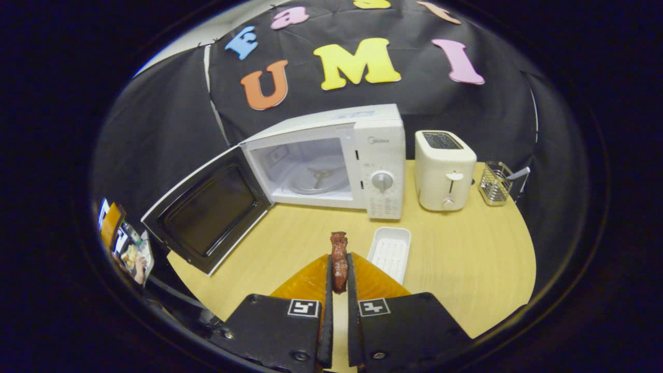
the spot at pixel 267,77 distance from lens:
60 cm
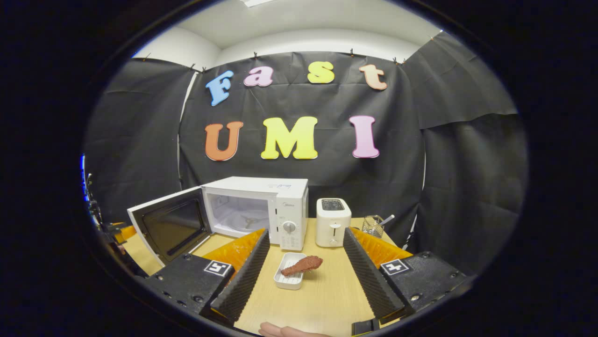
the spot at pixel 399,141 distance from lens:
80 cm
